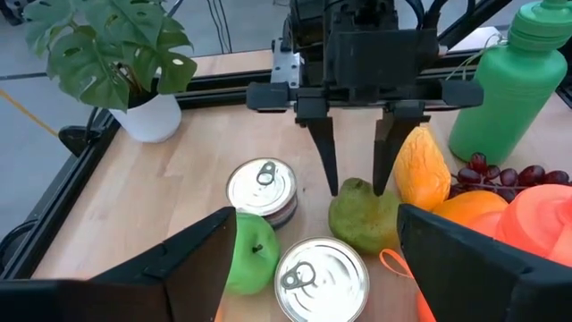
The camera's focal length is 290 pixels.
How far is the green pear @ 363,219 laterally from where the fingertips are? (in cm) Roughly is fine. Right: 6 centimetres.
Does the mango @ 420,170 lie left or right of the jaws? Right.
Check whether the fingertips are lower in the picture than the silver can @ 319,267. No.
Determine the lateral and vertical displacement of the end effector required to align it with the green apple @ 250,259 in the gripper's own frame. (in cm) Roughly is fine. Left: 4 centimetres; down: 11 centimetres.
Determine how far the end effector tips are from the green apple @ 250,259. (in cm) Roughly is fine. 17 centimetres.
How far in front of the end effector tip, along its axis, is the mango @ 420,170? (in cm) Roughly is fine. 19 centimetres.
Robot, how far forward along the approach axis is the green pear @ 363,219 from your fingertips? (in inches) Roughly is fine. 6 inches.
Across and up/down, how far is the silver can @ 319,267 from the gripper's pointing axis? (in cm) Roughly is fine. Right: 2 centimetres; down: 12 centimetres.
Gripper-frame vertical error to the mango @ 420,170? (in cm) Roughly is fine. Down: 6 centimetres.
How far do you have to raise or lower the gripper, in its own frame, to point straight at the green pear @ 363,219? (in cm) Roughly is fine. Down: 9 centimetres.
